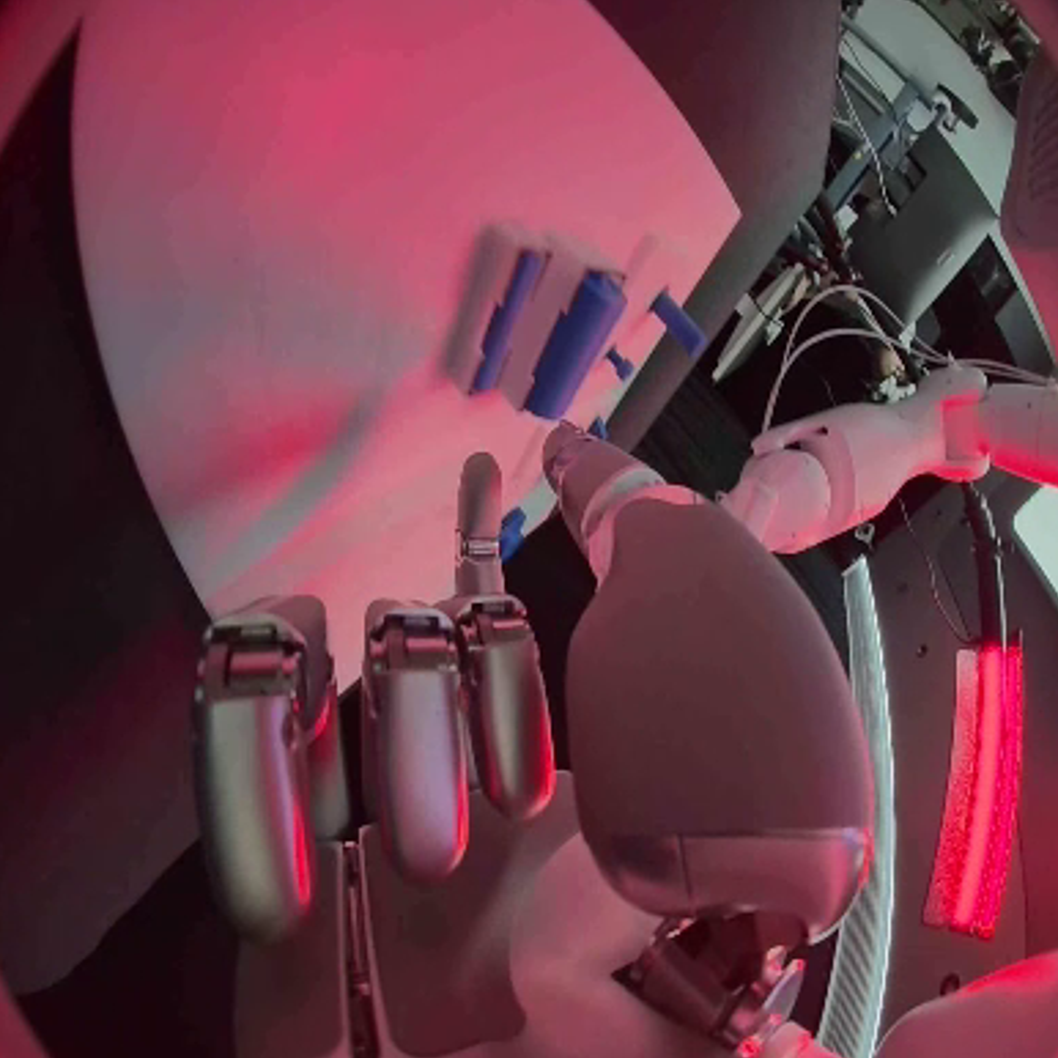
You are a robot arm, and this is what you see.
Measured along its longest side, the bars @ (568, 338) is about six centimetres.
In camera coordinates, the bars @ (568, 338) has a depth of fourteen centimetres.
